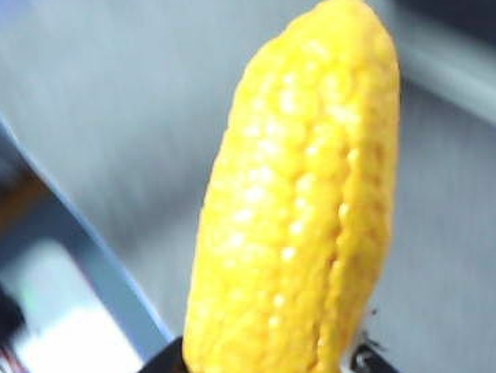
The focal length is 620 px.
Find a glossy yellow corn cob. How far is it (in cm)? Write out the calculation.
Position in the image: (295, 221)
Edges: (194, 269), (369, 295)
Size in the image = √((369 − 194)² + (295 − 269)²) = 177 px
Physical size ≈ 3.2 cm
Depth = focal length × physical size ÷ size in the image = 620 × 3.2 ÷ 177 = 11.2 cm
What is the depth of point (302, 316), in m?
0.105
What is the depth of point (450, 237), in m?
0.417
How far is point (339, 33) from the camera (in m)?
0.107
